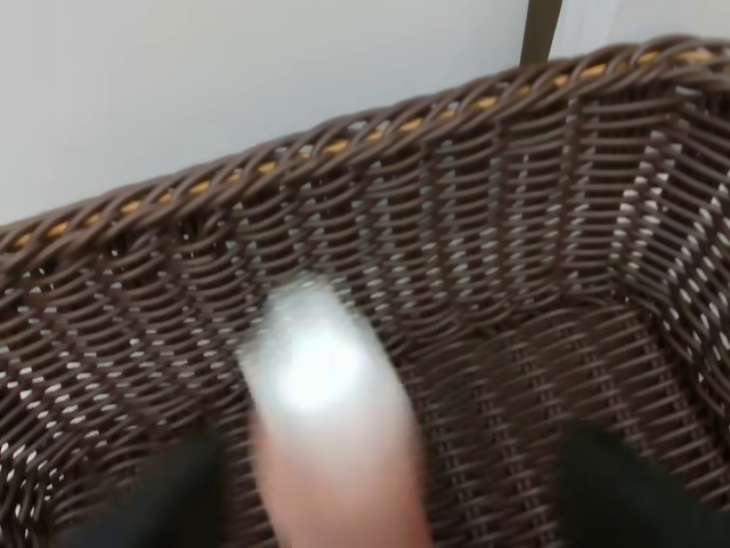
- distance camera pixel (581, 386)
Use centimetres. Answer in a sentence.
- Pixel (581, 386) lies at roughly 25.7 cm from the camera.
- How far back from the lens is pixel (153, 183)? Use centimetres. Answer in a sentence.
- Relative to the camera, pixel (153, 183) sits at a depth of 20.2 cm.
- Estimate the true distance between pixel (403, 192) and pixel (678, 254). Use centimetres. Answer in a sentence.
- Measured in 3D, the distance from pixel (403, 192) to pixel (678, 254) is 10.2 cm.
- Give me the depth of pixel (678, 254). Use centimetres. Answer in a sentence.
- Along the camera's viewing axis, pixel (678, 254) is 24.3 cm out.
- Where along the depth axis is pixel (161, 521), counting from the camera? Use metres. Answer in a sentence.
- Seen from the camera, pixel (161, 521) lies at a depth of 0.089 m.
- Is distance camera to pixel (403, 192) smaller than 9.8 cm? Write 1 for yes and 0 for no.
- 0
